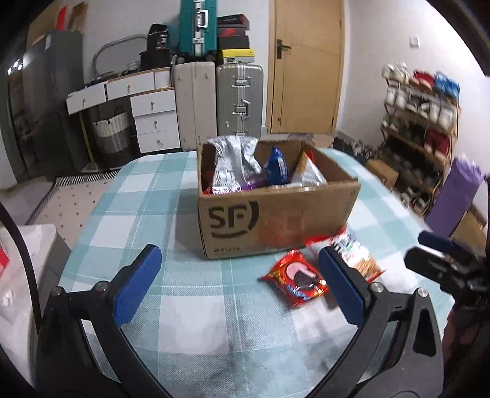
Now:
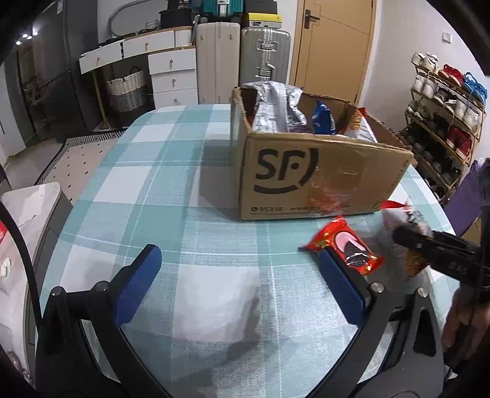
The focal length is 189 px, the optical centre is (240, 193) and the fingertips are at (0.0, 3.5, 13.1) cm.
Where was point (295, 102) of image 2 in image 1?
[251, 152]
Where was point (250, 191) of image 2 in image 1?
[210, 237]
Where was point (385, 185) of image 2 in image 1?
[334, 216]
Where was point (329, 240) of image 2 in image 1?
[281, 271]
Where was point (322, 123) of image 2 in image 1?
[272, 170]
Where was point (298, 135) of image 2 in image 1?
[238, 193]
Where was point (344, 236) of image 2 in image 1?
[296, 266]
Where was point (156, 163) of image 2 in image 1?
[140, 212]
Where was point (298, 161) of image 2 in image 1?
[242, 213]
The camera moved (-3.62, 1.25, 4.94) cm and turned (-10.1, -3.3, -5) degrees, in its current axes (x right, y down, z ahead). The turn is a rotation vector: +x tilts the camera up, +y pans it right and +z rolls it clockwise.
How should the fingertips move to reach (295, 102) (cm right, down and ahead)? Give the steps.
In image 1: (251, 152)
Lens distortion: too large to triangulate
Depth ≈ 24.2 cm
Right of the camera ≈ 7.8 cm
Down from the camera ≈ -13.1 cm
From the fingertips = (right, down, depth) - fingertips = (7.8, -13.1, 24.2) - (0.0, 3.5, 13.1) = (7.8, -16.6, 11.1) cm
Between the fingers? no
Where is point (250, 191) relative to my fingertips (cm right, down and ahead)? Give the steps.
In image 1: (210, 237)
Lens distortion: small
Without the rotation = (210, 237) rotated by (10.1, 3.3, 5) degrees = (219, 201)
Parallax in x = 219 - 250 = -31 px
Pixels from centre = 219 - 240 = -21 px
Depth = (focal length * move right - pixels from centre * move ahead) / parallax = (189 * (-3.62) - (-21) * 4.94) / (-31) = (-684.18 - (-103.74)) / (-31) = -580.44 / (-31) = 18.7 cm
Right of the camera = (x - centre x) * depth / focal length = (250 - 240) * 18.7 / 189 = 1.0 cm
Down from the camera = (y - centre y) * depth / focal length = (191 - 193) * 18.7 / 189 = -0.2 cm
From the fingertips = (right, down, depth) - fingertips = (1.0, -0.2, 18.7) - (0.0, 3.5, 13.1) = (1.0, -3.7, 5.6) cm
Between the fingers? no
